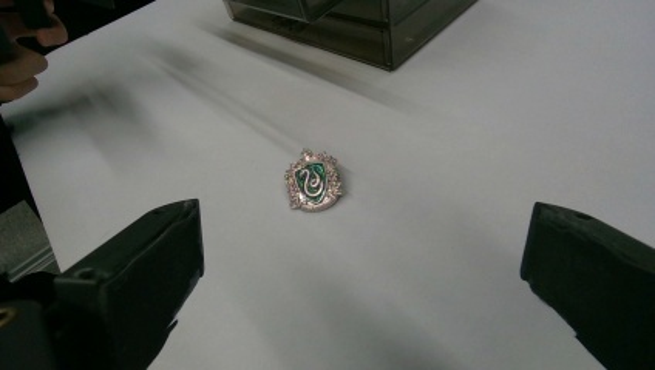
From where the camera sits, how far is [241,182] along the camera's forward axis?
0.726 ft

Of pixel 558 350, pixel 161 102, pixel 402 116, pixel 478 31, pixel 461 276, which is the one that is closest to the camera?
pixel 558 350

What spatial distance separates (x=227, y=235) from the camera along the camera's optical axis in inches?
7.79

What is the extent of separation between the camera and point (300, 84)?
0.905 feet

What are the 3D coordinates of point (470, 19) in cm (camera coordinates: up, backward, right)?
(14.1, -28.0, 12.1)

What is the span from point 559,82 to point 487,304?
0.16 m

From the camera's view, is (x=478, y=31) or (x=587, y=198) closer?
(x=587, y=198)

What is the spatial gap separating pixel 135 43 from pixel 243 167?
0.976 ft

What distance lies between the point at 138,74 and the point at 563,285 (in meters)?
0.40

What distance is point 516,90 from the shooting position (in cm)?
21.7

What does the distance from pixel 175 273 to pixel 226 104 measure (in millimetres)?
233

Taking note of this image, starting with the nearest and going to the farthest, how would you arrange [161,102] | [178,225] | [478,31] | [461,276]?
[178,225] → [461,276] → [478,31] → [161,102]

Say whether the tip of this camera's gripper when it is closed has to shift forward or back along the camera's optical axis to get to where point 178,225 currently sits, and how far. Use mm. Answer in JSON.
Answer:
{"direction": "back", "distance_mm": 37}

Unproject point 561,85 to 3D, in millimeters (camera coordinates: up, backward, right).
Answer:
(64, -210, 149)

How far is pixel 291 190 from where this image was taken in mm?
201

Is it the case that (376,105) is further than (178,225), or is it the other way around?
(376,105)

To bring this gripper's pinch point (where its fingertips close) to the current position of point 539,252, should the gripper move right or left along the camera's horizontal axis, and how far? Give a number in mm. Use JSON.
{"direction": "right", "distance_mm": 43}

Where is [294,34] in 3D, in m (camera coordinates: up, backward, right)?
(0.147, -0.323, -0.031)

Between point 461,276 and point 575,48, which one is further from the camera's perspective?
point 575,48

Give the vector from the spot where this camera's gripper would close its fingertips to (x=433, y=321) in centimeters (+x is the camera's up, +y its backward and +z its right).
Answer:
(-5.0, -3.2, 3.7)

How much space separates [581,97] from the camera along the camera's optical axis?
200 millimetres

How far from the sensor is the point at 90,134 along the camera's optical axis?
301mm

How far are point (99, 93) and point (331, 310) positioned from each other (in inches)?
13.50

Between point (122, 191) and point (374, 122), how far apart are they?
0.19 m

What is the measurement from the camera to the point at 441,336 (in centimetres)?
14.0

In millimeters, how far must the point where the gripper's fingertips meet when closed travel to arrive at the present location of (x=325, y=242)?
72

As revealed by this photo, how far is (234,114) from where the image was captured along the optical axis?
27.1cm
